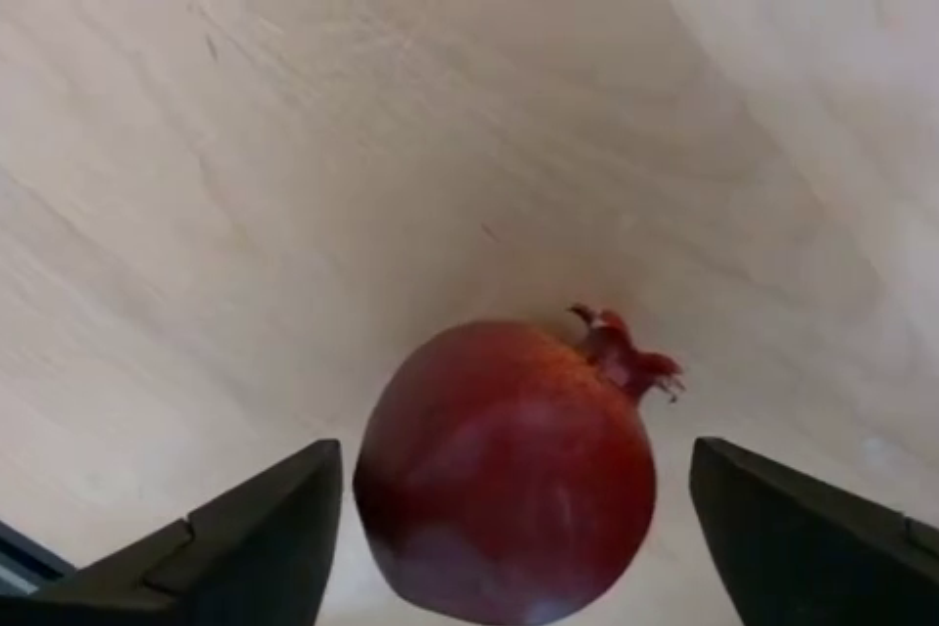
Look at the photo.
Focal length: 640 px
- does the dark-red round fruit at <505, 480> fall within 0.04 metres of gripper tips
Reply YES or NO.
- YES.
